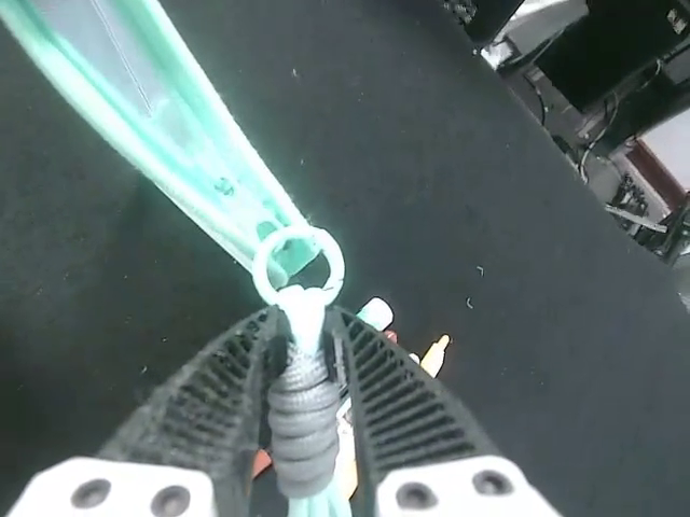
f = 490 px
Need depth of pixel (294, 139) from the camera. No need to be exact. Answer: ~15 inches
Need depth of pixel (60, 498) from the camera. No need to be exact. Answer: ~3 inches
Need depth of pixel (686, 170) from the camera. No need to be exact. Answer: ~60 inches
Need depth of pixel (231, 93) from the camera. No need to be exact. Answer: ~14 inches
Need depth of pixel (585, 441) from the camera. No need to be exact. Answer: ~15 inches
